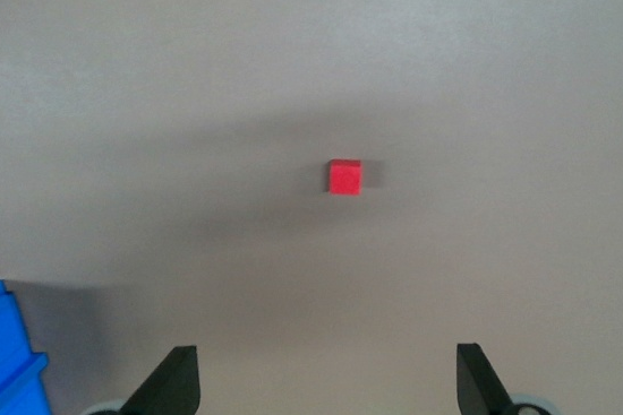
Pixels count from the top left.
jaw tip to the red cube seen at (346, 172) distance = 14.1 inches.
